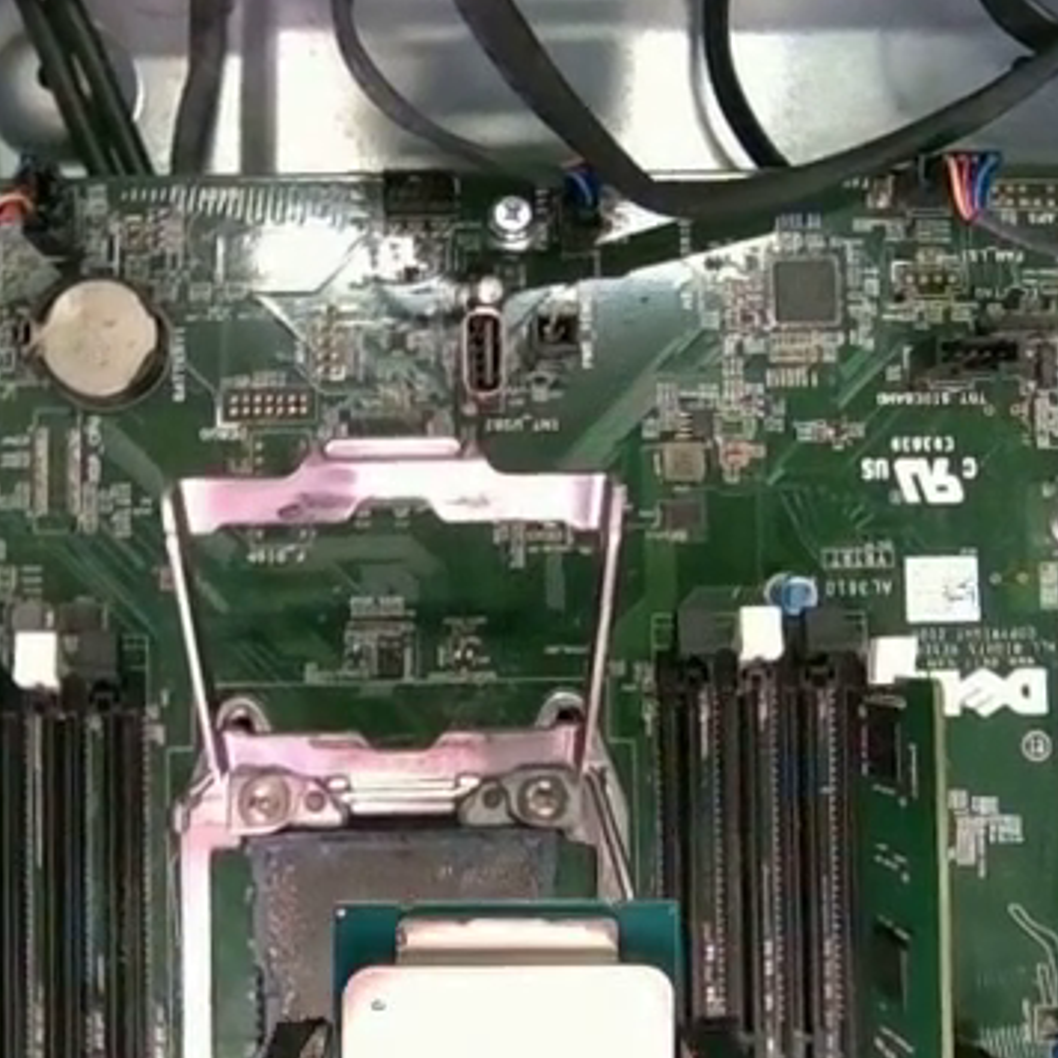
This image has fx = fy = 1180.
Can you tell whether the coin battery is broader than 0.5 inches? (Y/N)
Y.
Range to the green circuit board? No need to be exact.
8 inches.
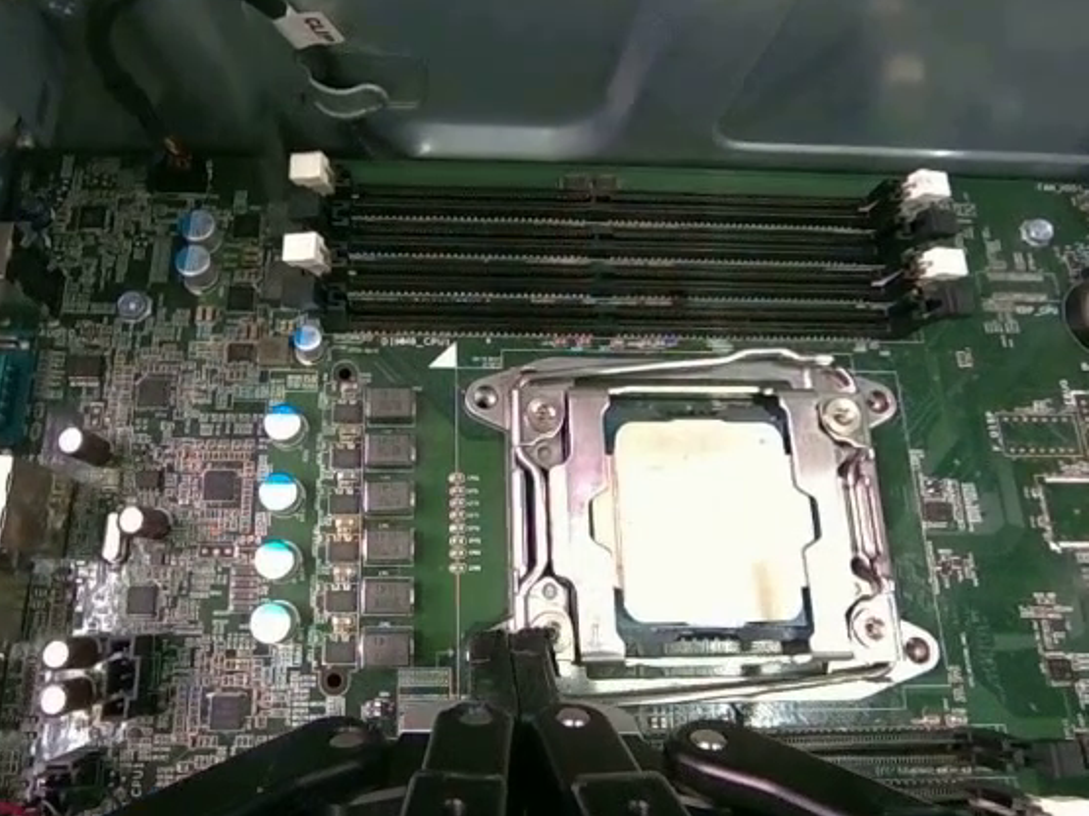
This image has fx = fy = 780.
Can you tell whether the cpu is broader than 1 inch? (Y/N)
Y.
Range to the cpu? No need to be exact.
7 inches.
